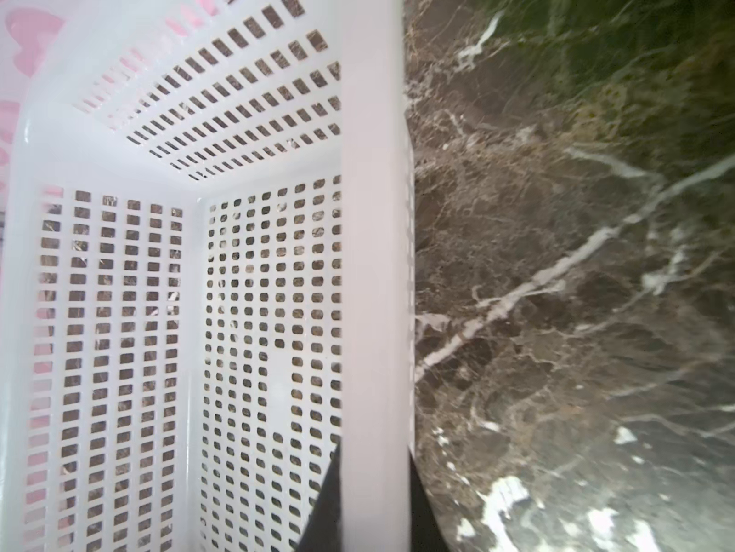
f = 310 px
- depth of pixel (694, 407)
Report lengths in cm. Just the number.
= 12
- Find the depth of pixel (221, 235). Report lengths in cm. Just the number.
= 25
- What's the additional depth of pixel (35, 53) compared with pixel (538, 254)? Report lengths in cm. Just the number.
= 14
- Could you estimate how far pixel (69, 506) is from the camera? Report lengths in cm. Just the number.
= 19
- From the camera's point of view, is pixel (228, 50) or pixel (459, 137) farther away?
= pixel (459, 137)
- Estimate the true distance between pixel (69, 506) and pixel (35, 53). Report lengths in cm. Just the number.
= 36
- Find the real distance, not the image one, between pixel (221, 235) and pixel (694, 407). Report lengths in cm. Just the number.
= 29
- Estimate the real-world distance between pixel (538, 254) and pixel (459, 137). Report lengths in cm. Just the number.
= 7
